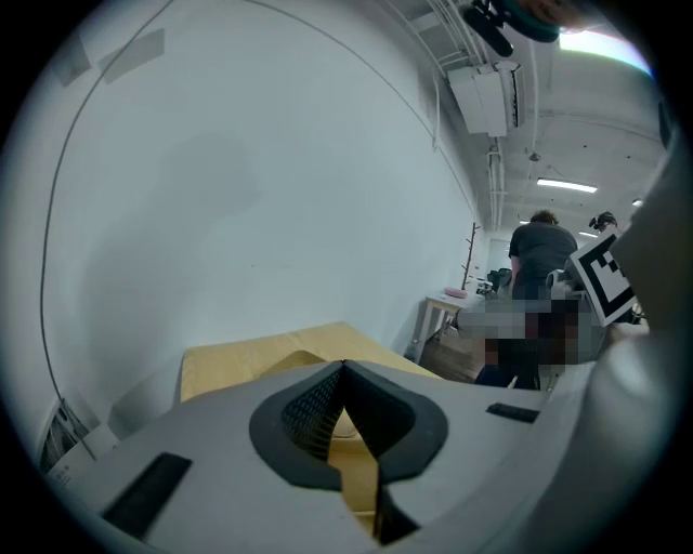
viewer distance to pixel [364, 324]: 84 centimetres
pixel [242, 326] distance from pixel [296, 254]: 28 centimetres
pixel [242, 326] depth: 44 centimetres
